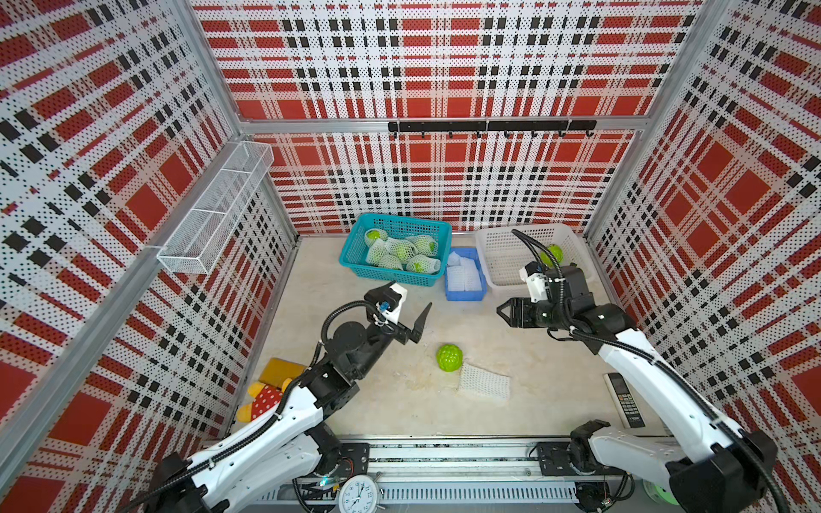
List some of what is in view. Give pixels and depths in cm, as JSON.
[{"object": "blue plastic tray", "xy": [471, 252], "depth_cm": 112.4}, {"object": "teal plastic basket", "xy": [353, 251], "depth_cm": 110.2}, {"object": "stack of white foam nets", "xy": [462, 274], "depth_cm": 105.8}]
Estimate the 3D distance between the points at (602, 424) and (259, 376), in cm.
86.2
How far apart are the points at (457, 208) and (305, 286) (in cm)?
62.5
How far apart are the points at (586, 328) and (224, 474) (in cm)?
58.0
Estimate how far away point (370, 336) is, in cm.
59.0
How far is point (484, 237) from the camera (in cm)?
110.8
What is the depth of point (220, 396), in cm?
84.9
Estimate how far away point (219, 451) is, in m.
0.439
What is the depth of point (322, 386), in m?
0.545
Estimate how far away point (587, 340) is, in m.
0.535
